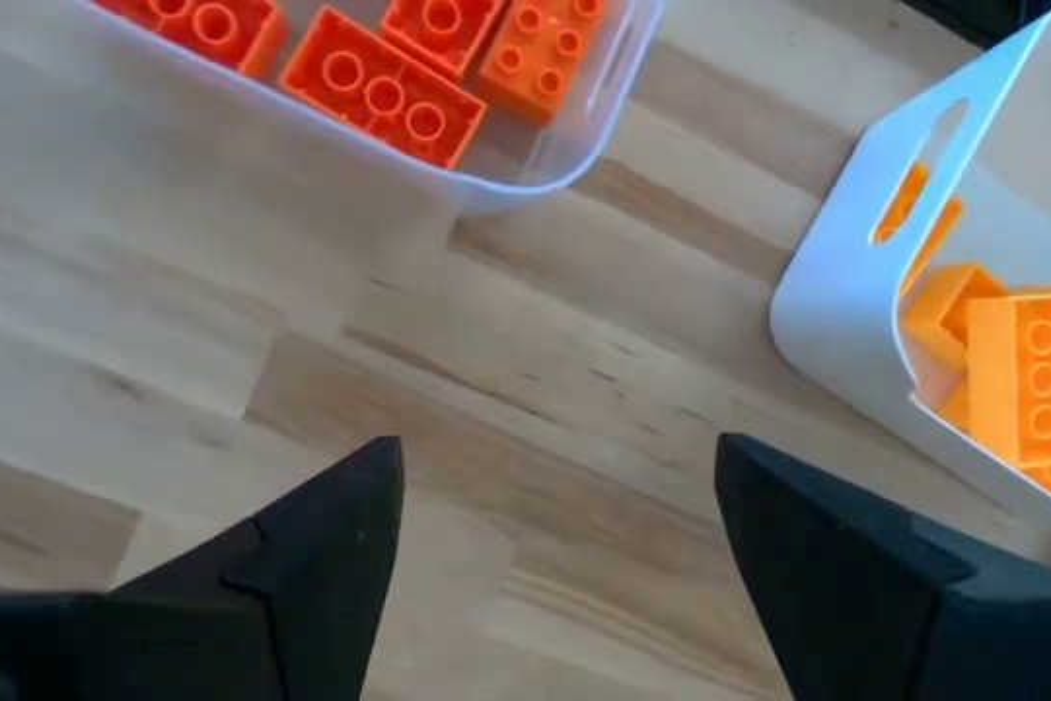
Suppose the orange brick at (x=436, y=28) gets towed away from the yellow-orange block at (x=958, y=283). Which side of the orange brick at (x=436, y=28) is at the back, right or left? right
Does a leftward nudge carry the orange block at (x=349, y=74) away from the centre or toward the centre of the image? away from the centre
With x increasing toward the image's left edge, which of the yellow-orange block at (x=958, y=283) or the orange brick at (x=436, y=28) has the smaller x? the yellow-orange block
